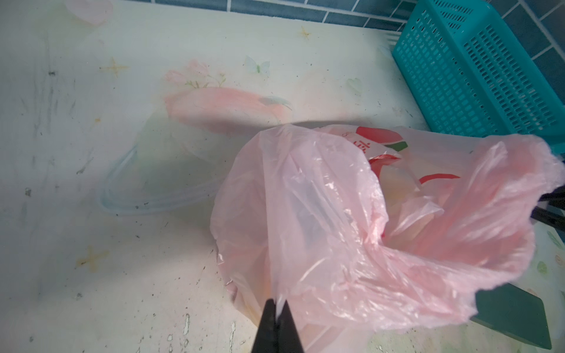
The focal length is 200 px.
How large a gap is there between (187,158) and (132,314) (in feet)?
0.522

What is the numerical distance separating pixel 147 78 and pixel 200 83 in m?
0.065

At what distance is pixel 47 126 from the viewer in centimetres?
21.2

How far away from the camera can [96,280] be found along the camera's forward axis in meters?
0.186

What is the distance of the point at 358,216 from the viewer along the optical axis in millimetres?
120

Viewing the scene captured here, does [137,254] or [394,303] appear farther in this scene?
[137,254]

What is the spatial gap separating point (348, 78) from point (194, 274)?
405 mm

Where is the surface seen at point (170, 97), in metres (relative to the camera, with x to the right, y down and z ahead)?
(-0.139, -0.117, 0.262)

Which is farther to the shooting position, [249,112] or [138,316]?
[249,112]

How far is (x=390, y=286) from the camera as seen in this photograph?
4.39 inches

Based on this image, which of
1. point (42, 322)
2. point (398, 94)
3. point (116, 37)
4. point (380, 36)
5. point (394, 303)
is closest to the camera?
point (394, 303)

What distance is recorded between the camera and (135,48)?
27.0 centimetres

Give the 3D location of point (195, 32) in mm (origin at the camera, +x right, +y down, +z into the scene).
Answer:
(-125, -232, 308)

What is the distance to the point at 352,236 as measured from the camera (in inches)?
4.42

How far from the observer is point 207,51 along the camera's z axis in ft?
0.996

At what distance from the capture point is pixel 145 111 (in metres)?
0.247

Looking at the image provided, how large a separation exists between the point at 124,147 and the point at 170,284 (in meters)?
0.153

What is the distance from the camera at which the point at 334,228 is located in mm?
112

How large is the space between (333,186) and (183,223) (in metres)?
0.174

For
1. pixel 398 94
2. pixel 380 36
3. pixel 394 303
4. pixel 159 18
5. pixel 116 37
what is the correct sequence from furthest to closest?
pixel 380 36 > pixel 398 94 > pixel 159 18 > pixel 116 37 > pixel 394 303

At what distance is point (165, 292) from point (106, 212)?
0.321 ft

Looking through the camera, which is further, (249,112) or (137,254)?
(249,112)

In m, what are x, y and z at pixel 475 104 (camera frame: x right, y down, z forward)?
(0.330, -0.136, 0.327)
